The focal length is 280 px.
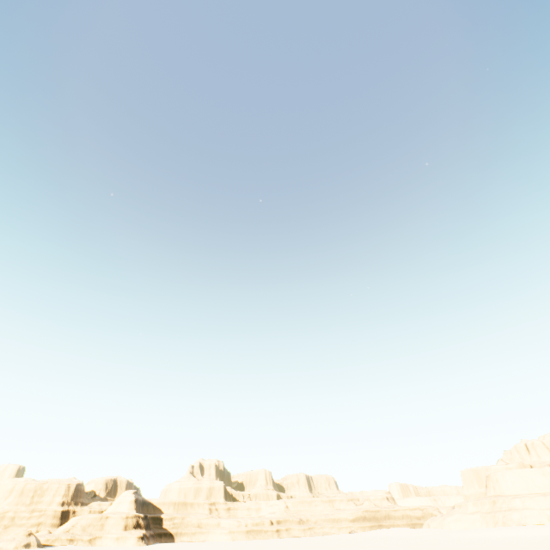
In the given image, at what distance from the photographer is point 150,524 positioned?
66875mm

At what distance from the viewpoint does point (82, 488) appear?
7625 centimetres

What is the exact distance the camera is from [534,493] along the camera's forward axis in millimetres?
55906

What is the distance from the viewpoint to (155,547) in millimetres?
50344

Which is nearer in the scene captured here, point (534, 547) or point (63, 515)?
point (534, 547)

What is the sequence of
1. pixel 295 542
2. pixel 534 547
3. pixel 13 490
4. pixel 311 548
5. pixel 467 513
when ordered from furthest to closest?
1. pixel 13 490
2. pixel 467 513
3. pixel 295 542
4. pixel 311 548
5. pixel 534 547

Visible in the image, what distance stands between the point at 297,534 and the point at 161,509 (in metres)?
36.4

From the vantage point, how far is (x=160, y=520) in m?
68.8

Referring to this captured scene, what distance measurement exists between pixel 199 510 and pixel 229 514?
30.7 ft

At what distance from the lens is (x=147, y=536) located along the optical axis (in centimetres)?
5775

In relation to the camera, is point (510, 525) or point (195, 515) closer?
point (510, 525)

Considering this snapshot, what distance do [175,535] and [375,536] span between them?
153 ft

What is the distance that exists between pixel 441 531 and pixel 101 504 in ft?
280

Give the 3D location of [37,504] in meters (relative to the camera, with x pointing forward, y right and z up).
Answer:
(68.31, -59.03, -57.10)

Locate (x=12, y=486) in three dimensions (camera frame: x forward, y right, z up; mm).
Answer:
(72500, -69215, -55848)

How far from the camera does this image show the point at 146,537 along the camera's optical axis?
57.0 meters

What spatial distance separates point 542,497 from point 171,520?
269ft

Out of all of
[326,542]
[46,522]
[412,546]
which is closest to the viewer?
[412,546]

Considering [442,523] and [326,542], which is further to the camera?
[442,523]

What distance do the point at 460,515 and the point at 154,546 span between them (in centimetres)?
6428

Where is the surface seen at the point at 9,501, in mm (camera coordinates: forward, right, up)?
(67625, -65406, -55685)

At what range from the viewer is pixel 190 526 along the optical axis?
6981cm

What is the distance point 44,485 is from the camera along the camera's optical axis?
7169 cm
